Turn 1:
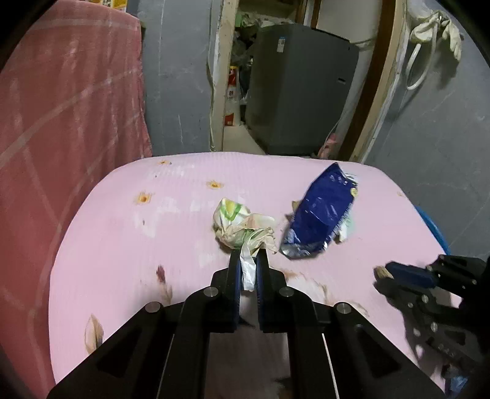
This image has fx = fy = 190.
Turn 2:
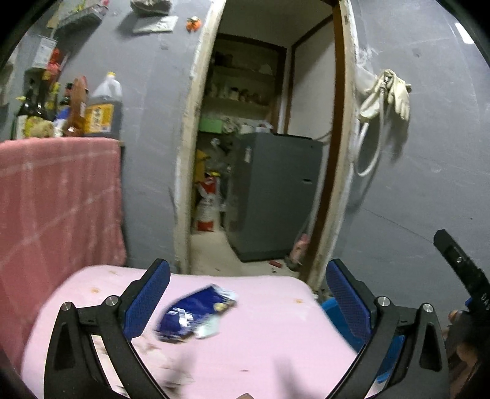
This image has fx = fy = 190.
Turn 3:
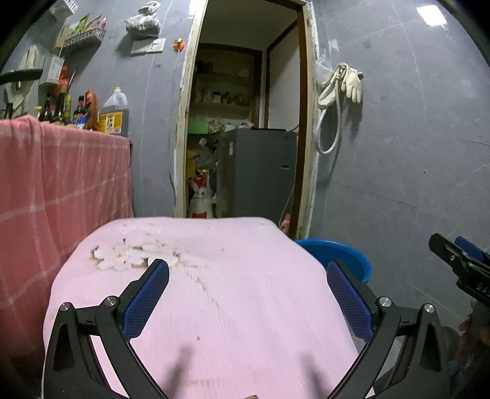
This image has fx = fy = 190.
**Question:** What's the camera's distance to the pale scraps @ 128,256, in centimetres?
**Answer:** 26.3 centimeters

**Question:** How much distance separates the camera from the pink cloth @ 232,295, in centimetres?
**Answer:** 21.4 centimeters

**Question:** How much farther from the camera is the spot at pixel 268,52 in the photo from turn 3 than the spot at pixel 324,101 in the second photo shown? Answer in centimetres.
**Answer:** 56.2 centimeters

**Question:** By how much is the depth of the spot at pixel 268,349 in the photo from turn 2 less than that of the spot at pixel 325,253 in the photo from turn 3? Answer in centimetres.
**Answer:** 39.3 centimeters

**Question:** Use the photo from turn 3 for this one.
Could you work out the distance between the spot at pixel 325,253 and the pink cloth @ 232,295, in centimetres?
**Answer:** 46.6 centimeters

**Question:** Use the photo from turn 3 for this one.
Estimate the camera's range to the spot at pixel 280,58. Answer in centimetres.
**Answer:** 148.7 centimeters

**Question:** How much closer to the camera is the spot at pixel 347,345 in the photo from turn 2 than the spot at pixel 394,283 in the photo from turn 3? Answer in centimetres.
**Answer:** 39.6 centimeters

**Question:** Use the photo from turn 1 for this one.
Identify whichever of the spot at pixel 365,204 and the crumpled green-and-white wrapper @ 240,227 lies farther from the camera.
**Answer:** the spot at pixel 365,204

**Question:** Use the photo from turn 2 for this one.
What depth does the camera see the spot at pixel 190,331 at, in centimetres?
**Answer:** 19.2 centimeters

